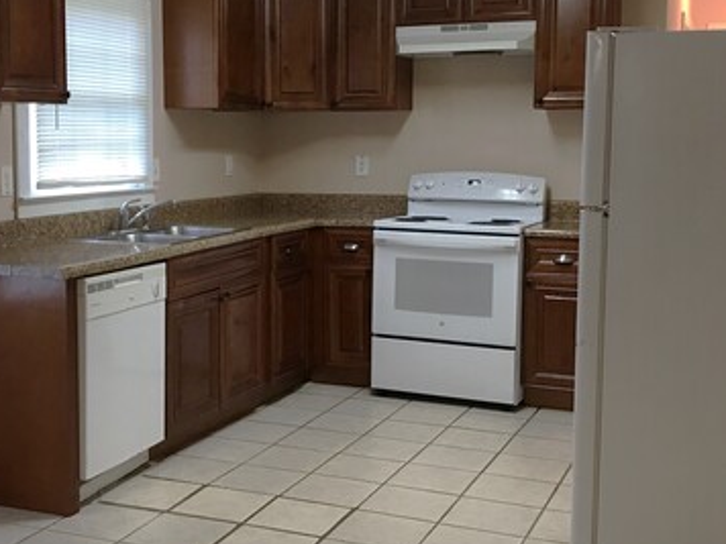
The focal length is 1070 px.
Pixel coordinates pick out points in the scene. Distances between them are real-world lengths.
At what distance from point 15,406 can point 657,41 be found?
96.4 inches

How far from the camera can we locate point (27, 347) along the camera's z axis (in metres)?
3.69

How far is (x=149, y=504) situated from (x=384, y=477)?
3.10ft

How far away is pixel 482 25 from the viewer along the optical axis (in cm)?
544

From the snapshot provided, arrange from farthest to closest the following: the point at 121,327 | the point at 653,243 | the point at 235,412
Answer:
the point at 235,412, the point at 121,327, the point at 653,243

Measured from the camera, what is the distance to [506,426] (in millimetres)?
5082

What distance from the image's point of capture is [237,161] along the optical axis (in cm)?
609

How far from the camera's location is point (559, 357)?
5360 millimetres

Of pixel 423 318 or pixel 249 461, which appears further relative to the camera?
pixel 423 318

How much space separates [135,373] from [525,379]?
218 centimetres

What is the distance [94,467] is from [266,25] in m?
2.76

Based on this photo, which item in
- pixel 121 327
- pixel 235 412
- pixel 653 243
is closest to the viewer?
pixel 653 243

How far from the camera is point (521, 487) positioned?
13.8ft

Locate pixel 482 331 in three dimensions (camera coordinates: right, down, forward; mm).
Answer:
(581, 288, 5326)

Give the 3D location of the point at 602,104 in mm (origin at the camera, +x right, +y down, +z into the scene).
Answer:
(690, -485, 3135)

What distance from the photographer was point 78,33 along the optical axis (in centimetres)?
461

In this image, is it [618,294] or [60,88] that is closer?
[618,294]

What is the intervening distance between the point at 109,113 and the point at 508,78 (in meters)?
2.20

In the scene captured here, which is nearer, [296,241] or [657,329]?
[657,329]

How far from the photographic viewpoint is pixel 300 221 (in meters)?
5.62

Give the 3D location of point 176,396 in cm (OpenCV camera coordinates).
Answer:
(-78, 52, 444)

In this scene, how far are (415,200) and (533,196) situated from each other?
0.67 meters

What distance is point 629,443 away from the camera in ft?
10.5
